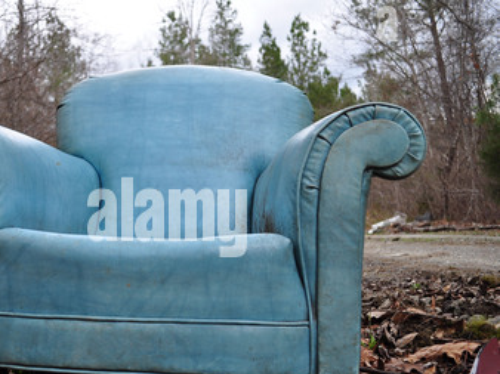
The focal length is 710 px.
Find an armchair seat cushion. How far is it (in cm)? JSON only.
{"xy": [144, 308], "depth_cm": 116.1}
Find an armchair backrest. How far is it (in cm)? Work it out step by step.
Location: (179, 136)
Edge pixels: (58, 139), (309, 121)
Apparent size = sqrt((309 - 58)**2 + (139 - 121)**2) = 252 px
True size ~ 62.2 cm
Distance from the camera = focal length * true size / apparent size = 710 * 62.2 / 252 = 175.2 cm
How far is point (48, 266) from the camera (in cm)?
117.9
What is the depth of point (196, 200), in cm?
167.6
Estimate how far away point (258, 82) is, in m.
1.769
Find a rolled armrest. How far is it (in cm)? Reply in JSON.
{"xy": [335, 213], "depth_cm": 116.7}
